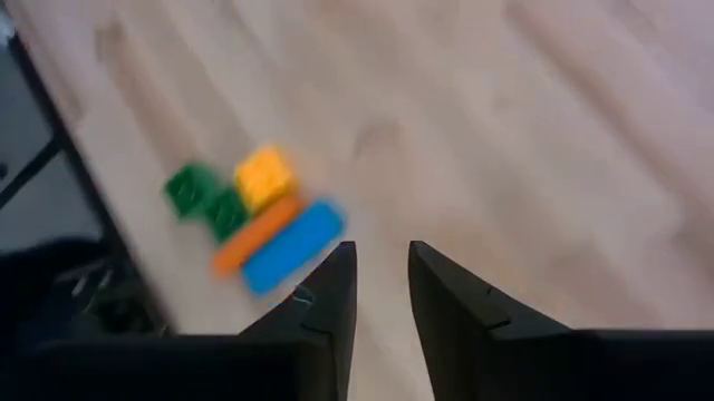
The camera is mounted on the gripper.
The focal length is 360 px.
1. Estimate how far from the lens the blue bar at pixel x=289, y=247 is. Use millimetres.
About 235 millimetres.
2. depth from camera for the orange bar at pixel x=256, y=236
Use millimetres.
About 235 millimetres.
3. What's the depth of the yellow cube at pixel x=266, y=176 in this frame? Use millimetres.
About 236 millimetres.
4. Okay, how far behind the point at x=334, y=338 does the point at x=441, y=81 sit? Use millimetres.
About 166 millimetres.
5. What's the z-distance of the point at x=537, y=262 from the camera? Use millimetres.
About 205 millimetres.
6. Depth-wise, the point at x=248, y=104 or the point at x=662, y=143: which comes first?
The point at x=662, y=143.
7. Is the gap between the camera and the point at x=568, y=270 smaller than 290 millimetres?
Yes.
